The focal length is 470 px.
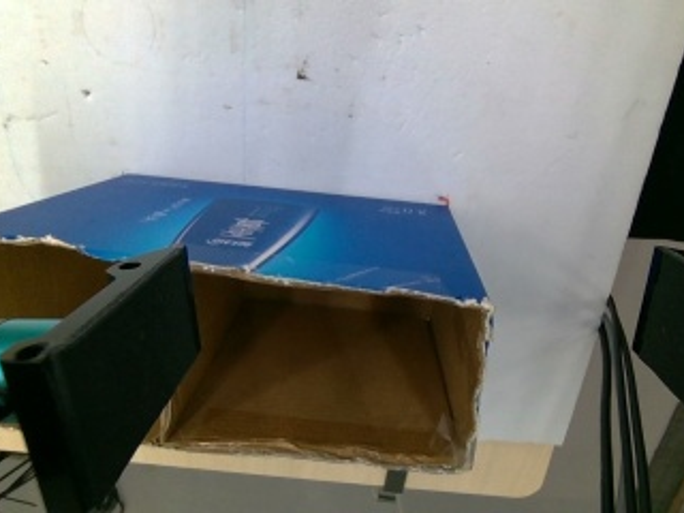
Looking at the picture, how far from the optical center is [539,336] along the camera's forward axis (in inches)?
15.04

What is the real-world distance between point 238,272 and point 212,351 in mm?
129

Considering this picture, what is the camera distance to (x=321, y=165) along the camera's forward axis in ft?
1.140

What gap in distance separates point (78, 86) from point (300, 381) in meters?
0.261

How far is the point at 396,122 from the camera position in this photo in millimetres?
331

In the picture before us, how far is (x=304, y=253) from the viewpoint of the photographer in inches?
9.03

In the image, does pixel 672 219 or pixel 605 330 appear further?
pixel 672 219

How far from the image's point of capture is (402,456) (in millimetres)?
234

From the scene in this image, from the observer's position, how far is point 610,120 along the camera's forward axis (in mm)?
317

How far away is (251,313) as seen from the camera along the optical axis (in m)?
0.371

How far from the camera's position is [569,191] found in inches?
13.27

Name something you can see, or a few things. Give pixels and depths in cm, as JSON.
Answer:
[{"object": "box", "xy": [285, 229], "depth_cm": 26.1}]

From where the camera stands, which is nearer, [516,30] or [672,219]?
[516,30]

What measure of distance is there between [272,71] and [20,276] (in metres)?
0.198

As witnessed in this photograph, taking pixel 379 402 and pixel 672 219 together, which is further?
pixel 672 219

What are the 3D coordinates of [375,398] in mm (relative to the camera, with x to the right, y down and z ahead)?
(20, 85, 276)

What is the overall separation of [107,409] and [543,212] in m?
0.337

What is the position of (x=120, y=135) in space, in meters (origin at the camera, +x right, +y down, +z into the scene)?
(-0.162, -0.089, 0.352)
